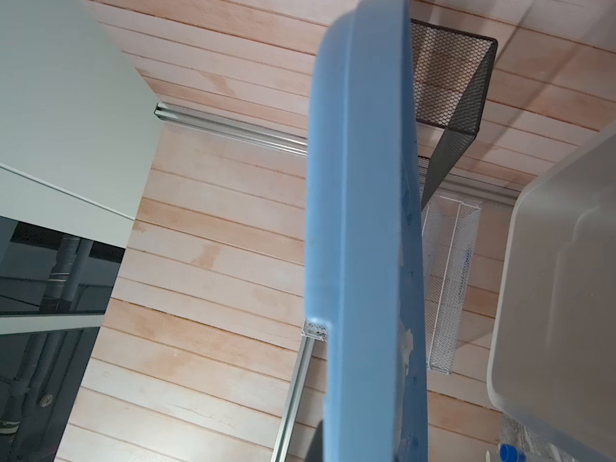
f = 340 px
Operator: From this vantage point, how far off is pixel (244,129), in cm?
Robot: 87.7
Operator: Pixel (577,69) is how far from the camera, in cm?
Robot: 41.0
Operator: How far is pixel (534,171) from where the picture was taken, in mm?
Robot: 656
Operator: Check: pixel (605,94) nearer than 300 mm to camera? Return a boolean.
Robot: False
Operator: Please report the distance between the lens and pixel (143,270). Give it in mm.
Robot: 881
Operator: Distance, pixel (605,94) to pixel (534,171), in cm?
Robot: 24.6
